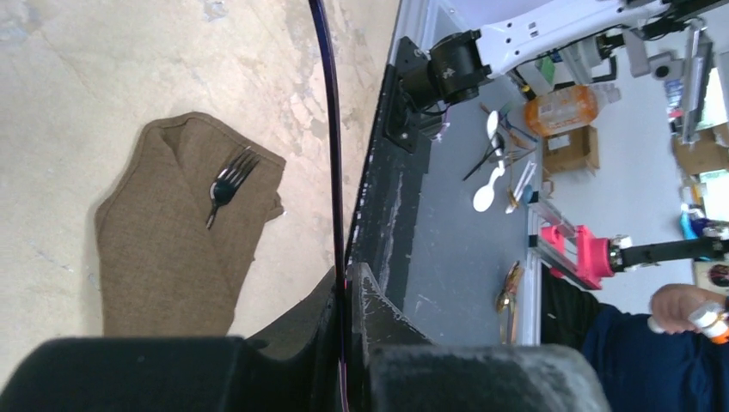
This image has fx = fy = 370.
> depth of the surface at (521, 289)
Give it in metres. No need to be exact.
The surface at (521, 289) sits about 0.79 metres away.
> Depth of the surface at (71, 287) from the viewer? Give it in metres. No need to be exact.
Estimated at 0.27 metres.
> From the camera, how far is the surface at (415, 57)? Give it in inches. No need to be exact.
Looks like 25 inches.
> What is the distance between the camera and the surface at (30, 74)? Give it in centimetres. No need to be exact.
Around 27 centimetres.
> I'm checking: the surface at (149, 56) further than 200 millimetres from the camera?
yes
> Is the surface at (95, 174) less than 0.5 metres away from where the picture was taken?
yes
